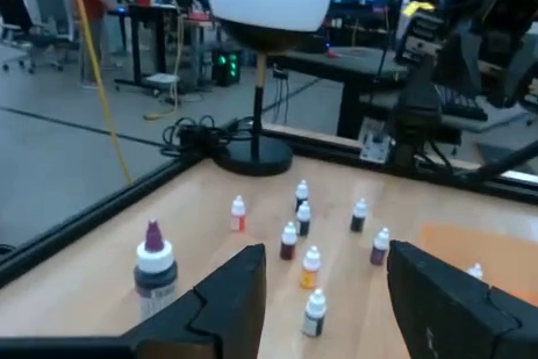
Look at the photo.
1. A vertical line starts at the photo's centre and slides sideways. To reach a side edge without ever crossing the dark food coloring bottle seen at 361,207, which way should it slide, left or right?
Left.
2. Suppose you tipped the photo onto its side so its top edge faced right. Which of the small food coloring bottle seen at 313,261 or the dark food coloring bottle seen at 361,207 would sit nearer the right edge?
The dark food coloring bottle.
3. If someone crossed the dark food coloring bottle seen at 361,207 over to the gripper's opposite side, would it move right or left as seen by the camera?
Left.
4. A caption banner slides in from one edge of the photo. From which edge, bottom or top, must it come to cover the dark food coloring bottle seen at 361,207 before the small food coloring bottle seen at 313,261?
Top.
